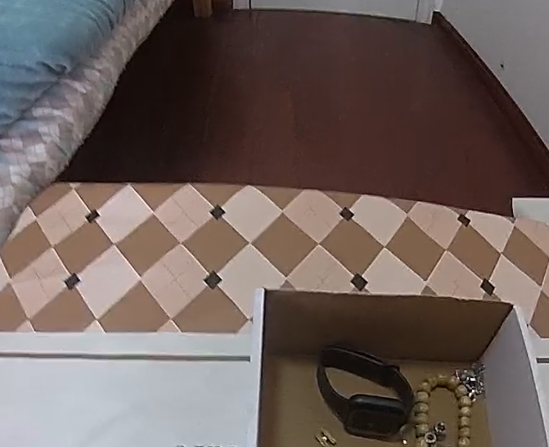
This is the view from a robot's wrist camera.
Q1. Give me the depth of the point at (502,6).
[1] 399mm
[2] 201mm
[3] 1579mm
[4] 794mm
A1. [3]

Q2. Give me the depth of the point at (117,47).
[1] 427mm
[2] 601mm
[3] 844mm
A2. [3]

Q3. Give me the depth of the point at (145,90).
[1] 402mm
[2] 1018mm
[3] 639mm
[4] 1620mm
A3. [4]

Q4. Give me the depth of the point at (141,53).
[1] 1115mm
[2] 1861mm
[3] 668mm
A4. [2]

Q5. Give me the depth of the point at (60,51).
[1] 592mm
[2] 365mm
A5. [1]

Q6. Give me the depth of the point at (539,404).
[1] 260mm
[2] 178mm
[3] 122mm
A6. [1]

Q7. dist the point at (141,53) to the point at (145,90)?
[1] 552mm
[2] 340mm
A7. [2]

